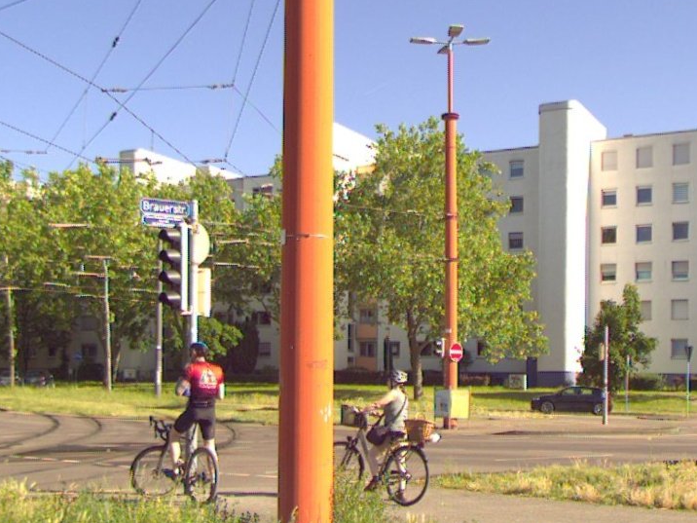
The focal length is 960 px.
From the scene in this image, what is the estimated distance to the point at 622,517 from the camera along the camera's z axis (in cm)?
997

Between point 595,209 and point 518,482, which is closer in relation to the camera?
point 518,482

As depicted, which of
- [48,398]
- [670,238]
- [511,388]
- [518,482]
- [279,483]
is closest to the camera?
[279,483]

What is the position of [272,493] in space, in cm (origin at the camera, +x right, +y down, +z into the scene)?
(-60, 177, 750)

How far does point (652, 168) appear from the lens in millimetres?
72392

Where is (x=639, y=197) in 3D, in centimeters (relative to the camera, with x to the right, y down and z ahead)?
(2194, -458, 7282)

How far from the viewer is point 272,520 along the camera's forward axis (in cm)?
752

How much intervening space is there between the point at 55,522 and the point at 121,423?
22.4m

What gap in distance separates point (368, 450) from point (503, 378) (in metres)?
56.1

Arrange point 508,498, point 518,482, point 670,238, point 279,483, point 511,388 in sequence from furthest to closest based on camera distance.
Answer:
point 670,238, point 511,388, point 518,482, point 508,498, point 279,483

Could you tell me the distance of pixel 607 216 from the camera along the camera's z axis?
242 feet

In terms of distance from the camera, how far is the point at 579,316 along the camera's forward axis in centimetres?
7289

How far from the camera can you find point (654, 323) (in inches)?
2795

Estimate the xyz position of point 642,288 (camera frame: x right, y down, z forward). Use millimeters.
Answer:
(22106, 2001, 71695)

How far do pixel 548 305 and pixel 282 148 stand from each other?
65.0 meters

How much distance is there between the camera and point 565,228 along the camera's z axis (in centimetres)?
7093

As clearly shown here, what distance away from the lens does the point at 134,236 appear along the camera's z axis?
202 ft

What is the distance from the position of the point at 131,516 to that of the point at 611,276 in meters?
69.1

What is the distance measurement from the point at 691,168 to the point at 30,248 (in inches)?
1831

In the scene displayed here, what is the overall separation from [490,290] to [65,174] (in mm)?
29285

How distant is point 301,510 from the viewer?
7.43m

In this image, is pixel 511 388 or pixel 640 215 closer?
pixel 511 388

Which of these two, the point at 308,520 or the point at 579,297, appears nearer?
the point at 308,520
